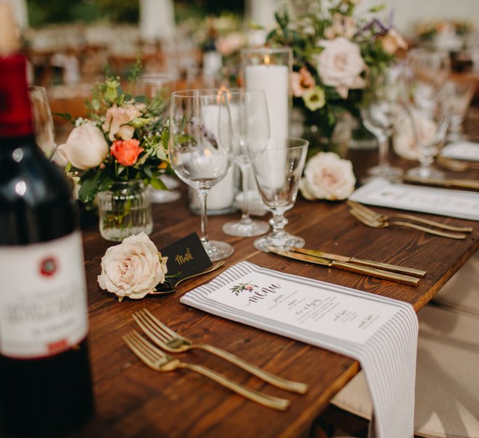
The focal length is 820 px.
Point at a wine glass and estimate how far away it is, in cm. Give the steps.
Position in the image: (202, 148)
Endpoints: (196, 90), (213, 260)
Size in pixels = sqrt((213 - 196)^2 + (260 - 90)^2) = 171 px
Actual size: about 20.6 cm
Distance from the camera = focal length * actual size / size in pixels = 820 * 20.6 / 171 = 98.8 cm
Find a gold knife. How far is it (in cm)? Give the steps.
Position in the image: (349, 267)
Endpoints: (267, 247), (418, 282)
Size in pixels = sqrt((418 - 267)^2 + (282 - 247)^2) = 155 px
Actual size: about 18.1 cm
Distance from the camera = focal length * actual size / size in pixels = 820 * 18.1 / 155 = 95.8 cm
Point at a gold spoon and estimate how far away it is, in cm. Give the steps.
Position in the image: (188, 278)
Endpoints: (148, 294), (224, 262)
Size in pixels = sqrt((224 - 148)^2 + (294 - 262)^2) = 82 px
Actual size: about 9.8 cm
Distance from the camera = focal length * actual size / size in pixels = 820 * 9.8 / 82 = 98.0 cm
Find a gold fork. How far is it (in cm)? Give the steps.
Position in the image: (186, 344)
Endpoints: (133, 318), (305, 391)
Size in pixels = sqrt((305 - 133)^2 + (391 - 318)^2) = 187 px
Actual size: about 18.5 cm
Distance from the camera = focal length * actual size / size in pixels = 820 * 18.5 / 187 = 81.1 cm
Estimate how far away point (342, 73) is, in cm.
136.7
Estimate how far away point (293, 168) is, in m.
1.024
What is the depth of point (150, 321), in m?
0.855
